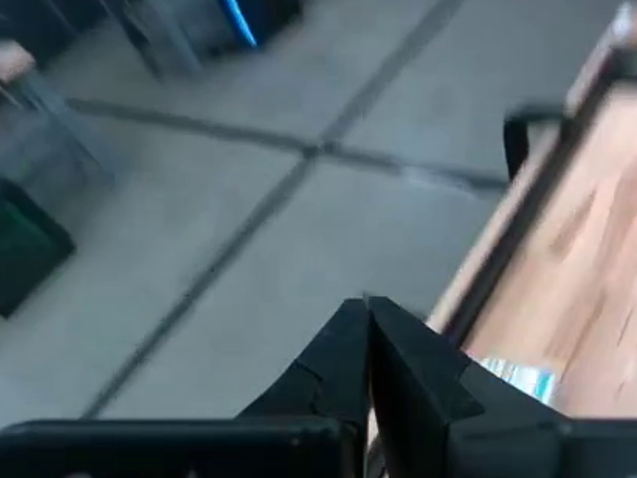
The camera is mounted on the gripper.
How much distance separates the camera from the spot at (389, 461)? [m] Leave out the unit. 0.09
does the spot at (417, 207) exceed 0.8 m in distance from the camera Yes.
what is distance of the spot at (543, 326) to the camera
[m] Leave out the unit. 0.50
